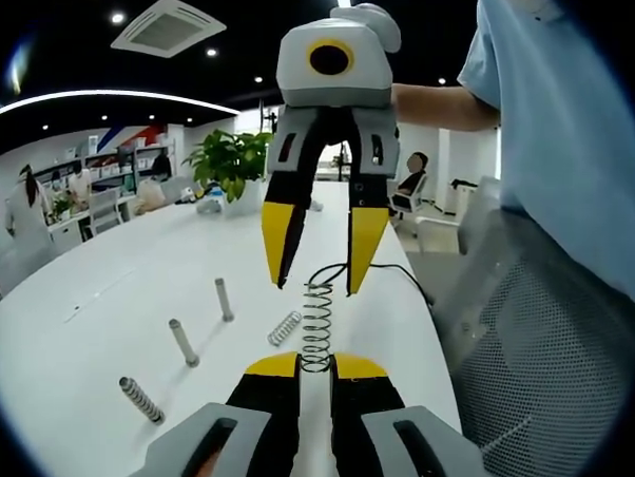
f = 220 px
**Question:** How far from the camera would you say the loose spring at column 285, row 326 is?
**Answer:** 24.1 cm.

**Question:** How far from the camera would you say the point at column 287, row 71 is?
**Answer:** 11.4 cm.

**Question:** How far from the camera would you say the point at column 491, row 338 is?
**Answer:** 16.7 cm.

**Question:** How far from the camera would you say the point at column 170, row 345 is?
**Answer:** 20.0 cm.

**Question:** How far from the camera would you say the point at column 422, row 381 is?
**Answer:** 16.6 cm.

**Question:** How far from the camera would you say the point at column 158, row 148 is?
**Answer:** 447.5 cm.

